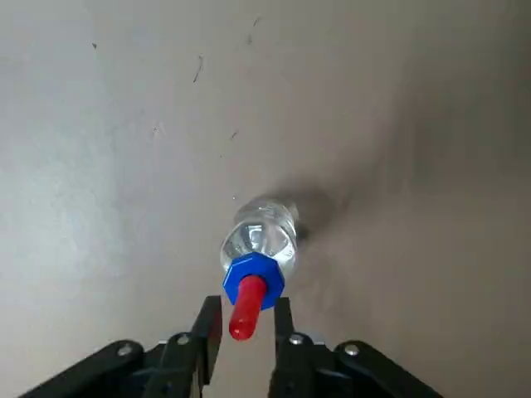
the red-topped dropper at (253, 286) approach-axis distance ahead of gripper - 25 millimetres
